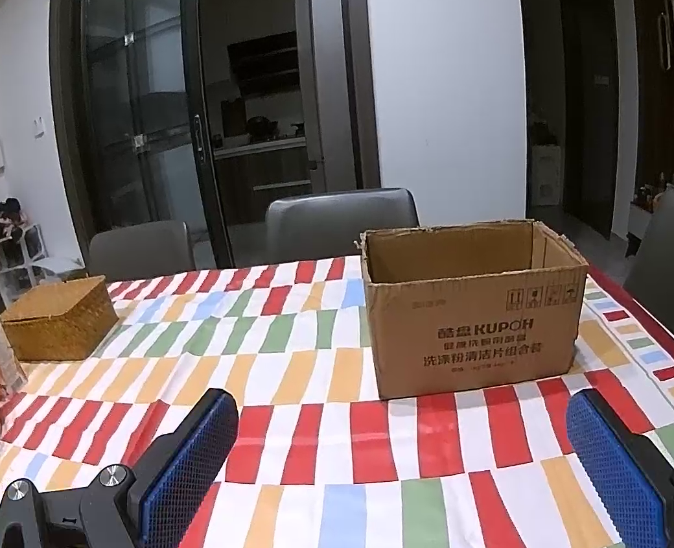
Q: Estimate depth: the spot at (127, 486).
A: 0.072 m
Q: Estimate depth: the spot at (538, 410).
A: 0.370 m
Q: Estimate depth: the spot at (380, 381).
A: 0.422 m
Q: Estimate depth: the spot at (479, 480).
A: 0.310 m
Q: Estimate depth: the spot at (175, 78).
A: 1.530 m
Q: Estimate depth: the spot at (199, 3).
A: 1.388 m
